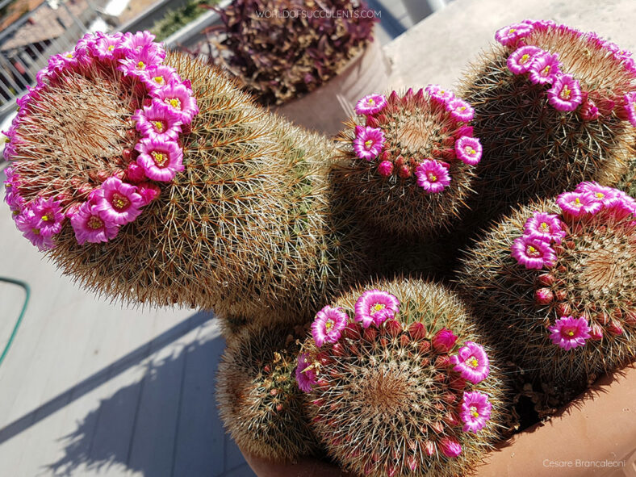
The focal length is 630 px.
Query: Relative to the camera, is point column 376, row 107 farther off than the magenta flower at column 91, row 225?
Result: Yes.
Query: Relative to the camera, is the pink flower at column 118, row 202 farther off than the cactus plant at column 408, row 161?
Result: No.
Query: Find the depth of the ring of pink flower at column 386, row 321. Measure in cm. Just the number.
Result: 25.3
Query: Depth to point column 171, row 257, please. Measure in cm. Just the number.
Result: 26.1
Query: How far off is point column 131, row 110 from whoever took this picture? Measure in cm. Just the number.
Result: 25.2
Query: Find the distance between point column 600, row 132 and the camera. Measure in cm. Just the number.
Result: 27.4
